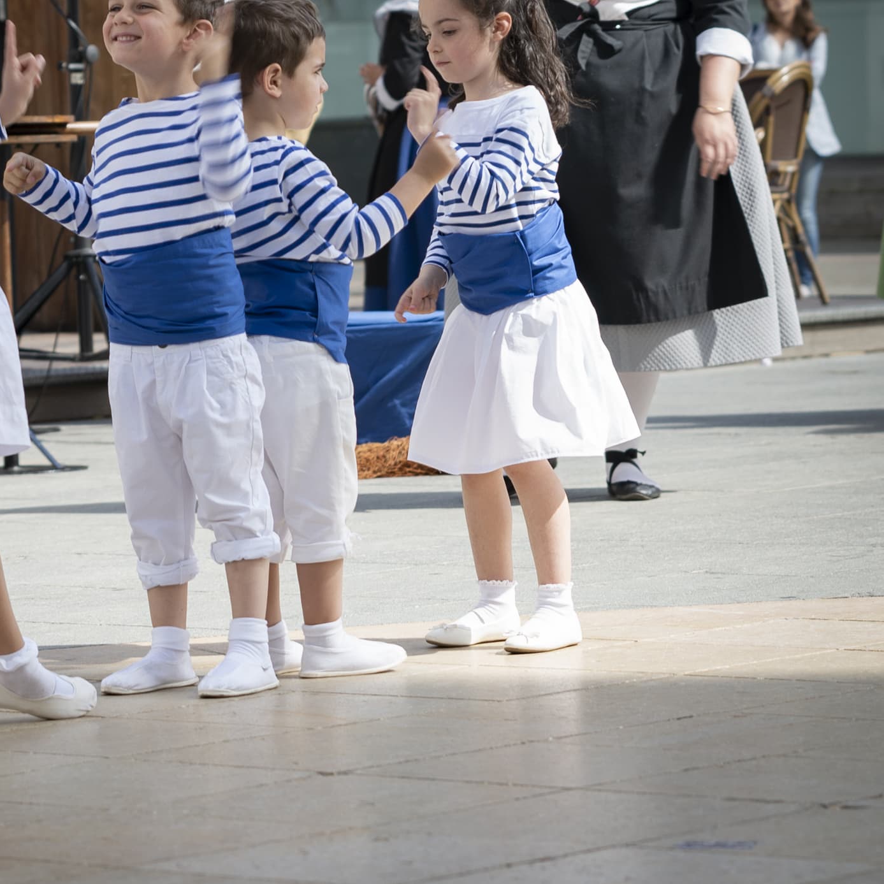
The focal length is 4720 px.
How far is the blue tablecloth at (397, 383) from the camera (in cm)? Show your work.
Opposite edges: (386, 311), (386, 441)
Physical size ≈ 39.6 cm
Size in the image = 441 − 311 = 130 px
Depth = focal length × physical size / size in the image = 4720 × 39.6 / 130 = 1437.8 cm
